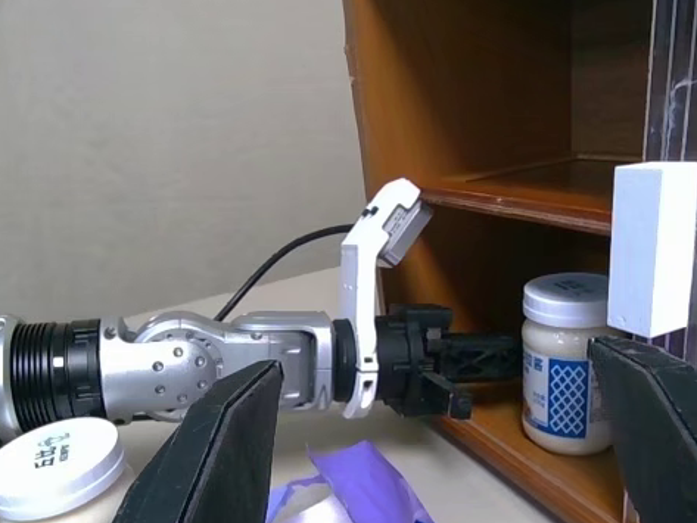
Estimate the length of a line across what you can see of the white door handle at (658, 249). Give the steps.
Actual size: about 2.7 cm
Endpoints: (610, 247), (694, 251)
Size in the image = sqrt((694 - 610)^2 + (251 - 247)^2) = 84 px
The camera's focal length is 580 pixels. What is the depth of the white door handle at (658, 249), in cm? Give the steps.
Distance = focal length * actual size / size in the image = 580 * 2.7 / 84 = 18.6 cm
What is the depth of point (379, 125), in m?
0.358
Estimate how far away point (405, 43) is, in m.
0.353
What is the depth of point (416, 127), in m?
0.369
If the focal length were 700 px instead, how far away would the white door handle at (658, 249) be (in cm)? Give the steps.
Distance = focal length * actual size / size in the image = 700 * 2.7 / 84 = 22.5 cm
